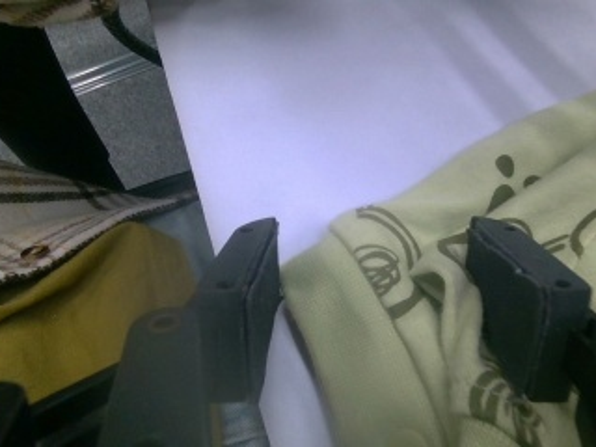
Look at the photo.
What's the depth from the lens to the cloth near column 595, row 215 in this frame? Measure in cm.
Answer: It's about 9.1 cm away.
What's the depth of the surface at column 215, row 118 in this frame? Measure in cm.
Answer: It's about 15.1 cm away.
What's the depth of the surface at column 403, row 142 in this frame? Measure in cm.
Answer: It's about 13.5 cm away.
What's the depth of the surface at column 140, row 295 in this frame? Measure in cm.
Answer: It's about 21.6 cm away.
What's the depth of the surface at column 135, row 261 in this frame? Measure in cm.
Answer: It's about 22.6 cm away.
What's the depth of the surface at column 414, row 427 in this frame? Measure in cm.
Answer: It's about 7.5 cm away.
